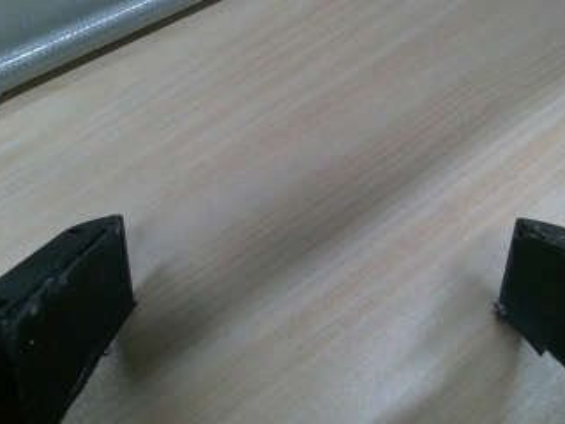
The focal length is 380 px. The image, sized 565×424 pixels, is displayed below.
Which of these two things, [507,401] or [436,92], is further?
[436,92]

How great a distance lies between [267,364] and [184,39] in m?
0.119

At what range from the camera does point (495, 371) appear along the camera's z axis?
3.77 inches

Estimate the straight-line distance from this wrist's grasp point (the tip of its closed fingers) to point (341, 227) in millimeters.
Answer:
9

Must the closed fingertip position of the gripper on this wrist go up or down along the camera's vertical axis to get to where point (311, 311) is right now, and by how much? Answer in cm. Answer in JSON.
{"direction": "down", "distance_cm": 1.9}

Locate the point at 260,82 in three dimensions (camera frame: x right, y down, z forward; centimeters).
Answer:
(-0.8, -4.6, 13.6)

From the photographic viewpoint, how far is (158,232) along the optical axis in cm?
11.2

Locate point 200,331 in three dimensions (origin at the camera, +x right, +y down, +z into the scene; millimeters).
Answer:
(-21, 31, 100)

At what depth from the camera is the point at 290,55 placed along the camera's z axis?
14.2 cm

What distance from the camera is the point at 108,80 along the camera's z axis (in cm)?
13.5

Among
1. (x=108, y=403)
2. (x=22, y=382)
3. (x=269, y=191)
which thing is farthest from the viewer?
(x=269, y=191)

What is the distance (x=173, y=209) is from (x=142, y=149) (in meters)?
0.025

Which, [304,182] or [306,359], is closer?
[306,359]

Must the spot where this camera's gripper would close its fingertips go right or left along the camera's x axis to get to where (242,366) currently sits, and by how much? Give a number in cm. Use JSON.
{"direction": "left", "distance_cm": 1.9}

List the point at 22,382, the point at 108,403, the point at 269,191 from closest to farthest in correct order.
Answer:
the point at 22,382
the point at 108,403
the point at 269,191

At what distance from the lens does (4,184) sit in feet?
0.383

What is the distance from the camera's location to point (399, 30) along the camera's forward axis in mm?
148

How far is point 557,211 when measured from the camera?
11.5cm

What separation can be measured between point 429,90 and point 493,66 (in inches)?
1.12

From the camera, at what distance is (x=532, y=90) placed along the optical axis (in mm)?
136

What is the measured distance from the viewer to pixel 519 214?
11.5 cm

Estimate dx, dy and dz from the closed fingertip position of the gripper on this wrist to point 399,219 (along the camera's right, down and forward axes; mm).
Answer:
(26, -5, 0)

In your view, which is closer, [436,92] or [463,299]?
[463,299]

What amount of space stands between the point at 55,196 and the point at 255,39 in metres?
0.089

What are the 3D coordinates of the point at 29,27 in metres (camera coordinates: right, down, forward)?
(-0.095, -0.069, 0.142)

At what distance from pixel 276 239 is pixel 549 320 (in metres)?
0.067

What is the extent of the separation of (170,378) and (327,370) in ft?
0.129
